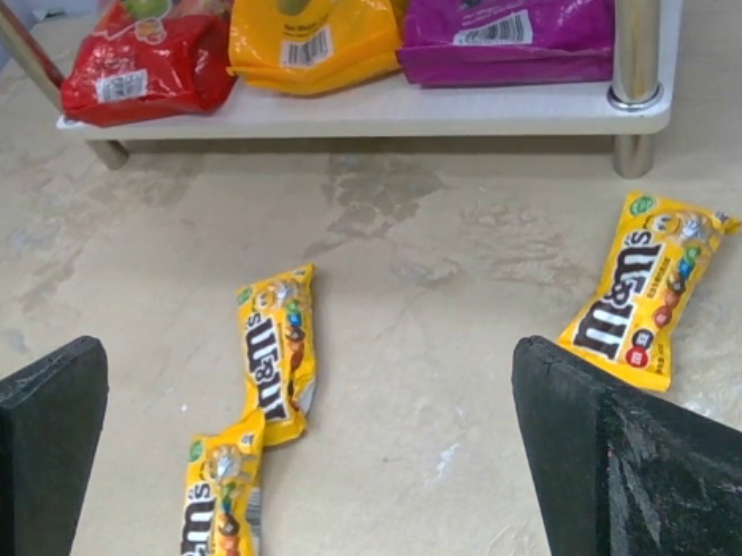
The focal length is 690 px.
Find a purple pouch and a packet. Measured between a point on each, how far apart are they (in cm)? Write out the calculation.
Purple pouch: pixel (508, 24), depth ≈ 41.6 cm
Packet: pixel (273, 300), depth ≈ 47.2 cm
Gap across the image ≈ 22.3 cm
Depth gap = 47.2 − 41.6 = 5.6 cm
Distance = √(gap across the image² + depth gap²) = √(22.3² + 5.6²) = 23.0 cm
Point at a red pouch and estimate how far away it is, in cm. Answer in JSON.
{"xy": [152, 59], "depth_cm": 52.6}
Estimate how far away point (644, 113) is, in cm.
39.9
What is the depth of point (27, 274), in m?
0.625
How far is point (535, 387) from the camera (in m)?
0.135
